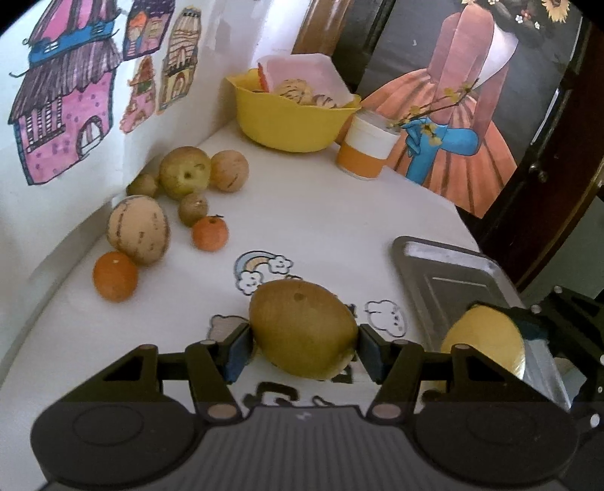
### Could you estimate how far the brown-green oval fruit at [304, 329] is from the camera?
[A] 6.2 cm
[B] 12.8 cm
B

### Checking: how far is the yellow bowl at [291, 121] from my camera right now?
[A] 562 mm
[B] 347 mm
B

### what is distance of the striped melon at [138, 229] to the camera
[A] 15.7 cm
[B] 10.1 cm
A

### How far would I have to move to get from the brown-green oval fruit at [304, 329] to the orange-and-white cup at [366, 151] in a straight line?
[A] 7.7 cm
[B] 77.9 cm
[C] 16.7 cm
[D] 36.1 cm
D

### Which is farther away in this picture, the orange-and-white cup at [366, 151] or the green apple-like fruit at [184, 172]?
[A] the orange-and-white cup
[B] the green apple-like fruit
A

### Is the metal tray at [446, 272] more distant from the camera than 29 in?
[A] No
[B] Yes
A

